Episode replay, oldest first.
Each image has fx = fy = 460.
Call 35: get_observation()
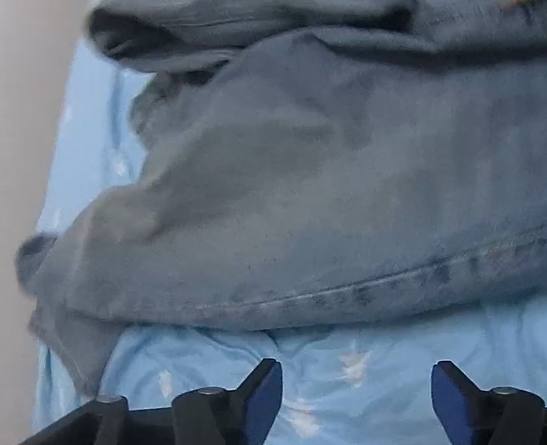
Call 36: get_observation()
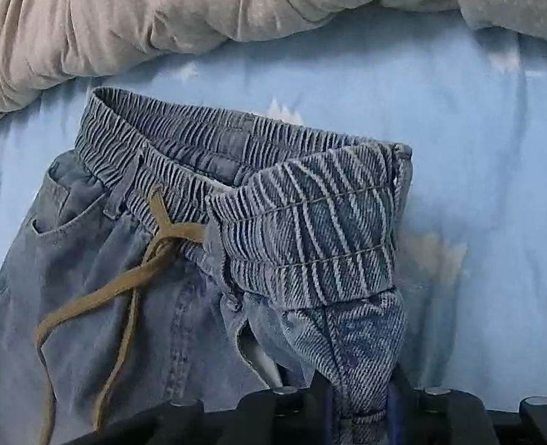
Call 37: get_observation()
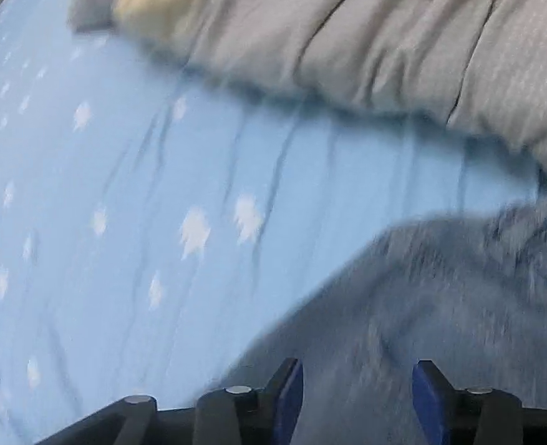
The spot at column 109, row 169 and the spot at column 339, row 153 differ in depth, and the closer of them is the spot at column 339, row 153.
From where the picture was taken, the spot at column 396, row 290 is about 21.0 cm away.
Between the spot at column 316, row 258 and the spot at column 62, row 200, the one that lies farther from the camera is the spot at column 62, row 200.
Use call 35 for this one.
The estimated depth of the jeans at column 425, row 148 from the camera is 27.4 cm.
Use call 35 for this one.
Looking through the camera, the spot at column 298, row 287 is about 30.9 cm away.
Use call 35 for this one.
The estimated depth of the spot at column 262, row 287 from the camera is 32.5 cm.
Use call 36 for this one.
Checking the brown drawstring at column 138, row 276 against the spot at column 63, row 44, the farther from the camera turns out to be the spot at column 63, row 44.
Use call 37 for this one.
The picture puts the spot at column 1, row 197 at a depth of 52.3 cm.
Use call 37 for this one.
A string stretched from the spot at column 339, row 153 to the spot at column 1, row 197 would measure 44.3 cm.
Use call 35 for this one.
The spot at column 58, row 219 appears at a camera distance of 62.9 cm.
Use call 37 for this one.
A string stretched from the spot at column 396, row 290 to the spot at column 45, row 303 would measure 34.7 cm.
